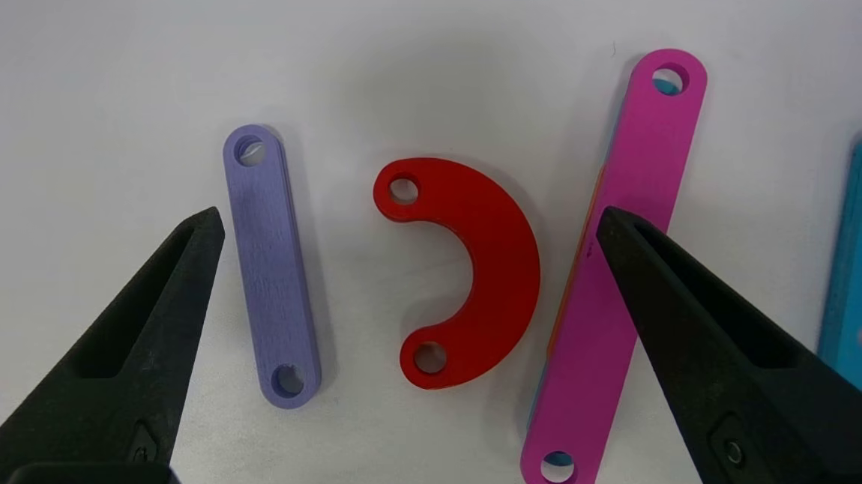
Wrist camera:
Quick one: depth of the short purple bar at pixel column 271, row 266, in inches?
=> 5.9 in
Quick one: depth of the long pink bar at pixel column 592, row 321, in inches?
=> 5.4 in
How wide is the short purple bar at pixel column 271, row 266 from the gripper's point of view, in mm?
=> 20 mm
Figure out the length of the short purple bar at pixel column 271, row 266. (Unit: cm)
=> 8.9 cm
